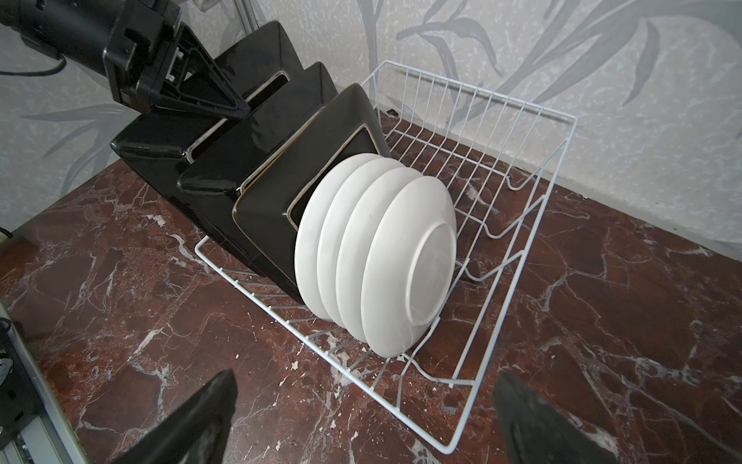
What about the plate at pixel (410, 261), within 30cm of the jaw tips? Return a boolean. True
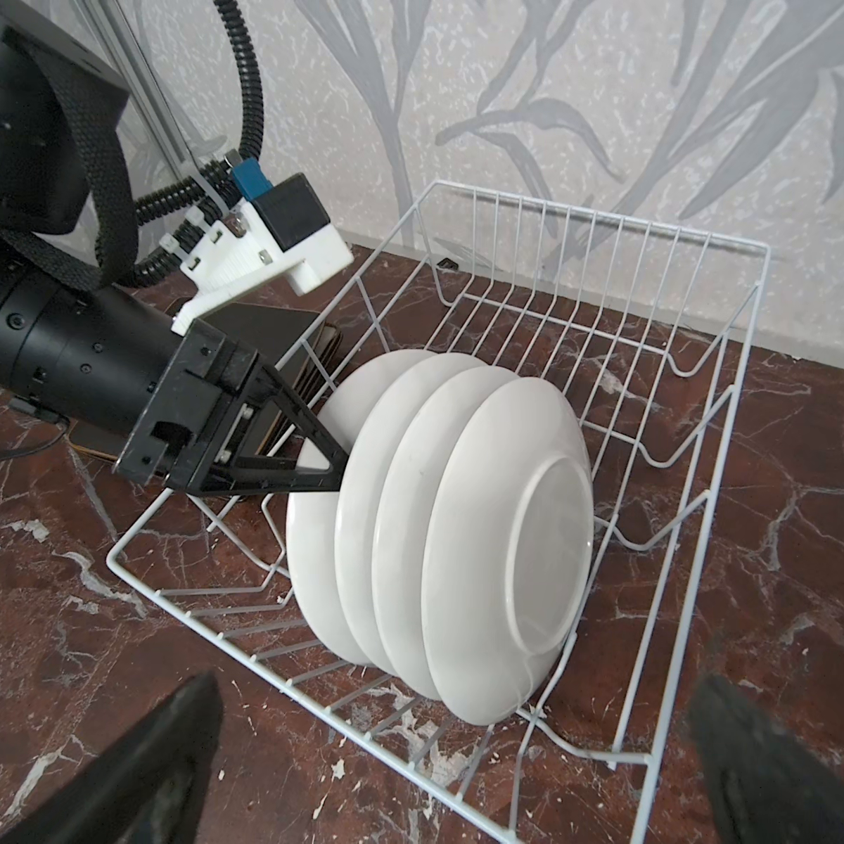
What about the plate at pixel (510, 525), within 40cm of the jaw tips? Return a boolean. True
